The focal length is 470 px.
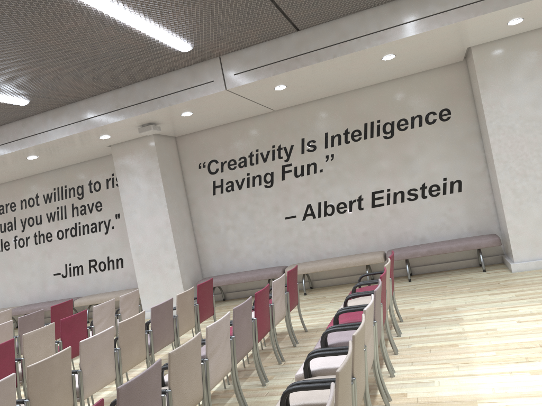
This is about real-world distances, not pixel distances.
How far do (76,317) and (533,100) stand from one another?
7010 millimetres

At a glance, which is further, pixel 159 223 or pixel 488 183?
pixel 159 223

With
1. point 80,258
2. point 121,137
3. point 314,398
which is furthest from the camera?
point 80,258

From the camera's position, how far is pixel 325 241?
895cm

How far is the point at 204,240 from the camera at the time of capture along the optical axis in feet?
32.0

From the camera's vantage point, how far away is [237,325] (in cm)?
419

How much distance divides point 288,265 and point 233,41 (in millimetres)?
4527

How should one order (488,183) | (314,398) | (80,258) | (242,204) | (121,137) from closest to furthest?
(314,398) → (488,183) → (121,137) → (242,204) → (80,258)

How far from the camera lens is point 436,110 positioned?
8.20 metres

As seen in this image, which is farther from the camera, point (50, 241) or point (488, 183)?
point (50, 241)

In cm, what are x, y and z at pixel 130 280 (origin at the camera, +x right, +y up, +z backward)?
(-311, -170, -1037)

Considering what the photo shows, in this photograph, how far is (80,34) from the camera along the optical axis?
206 inches

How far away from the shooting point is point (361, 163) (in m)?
8.65

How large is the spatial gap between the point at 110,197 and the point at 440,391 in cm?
844

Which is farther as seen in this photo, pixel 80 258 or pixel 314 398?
pixel 80 258

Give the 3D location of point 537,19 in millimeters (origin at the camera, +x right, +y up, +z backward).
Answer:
(3623, 2506, -6381)

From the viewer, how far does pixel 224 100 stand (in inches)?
294

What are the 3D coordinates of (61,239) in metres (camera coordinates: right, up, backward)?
(-4.86, -0.84, -10.90)

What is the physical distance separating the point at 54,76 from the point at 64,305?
3.36m

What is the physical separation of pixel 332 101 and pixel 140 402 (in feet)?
23.0

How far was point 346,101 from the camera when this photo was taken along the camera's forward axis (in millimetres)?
8670

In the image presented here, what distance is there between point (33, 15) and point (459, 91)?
6.55 metres

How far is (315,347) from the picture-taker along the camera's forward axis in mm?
3942
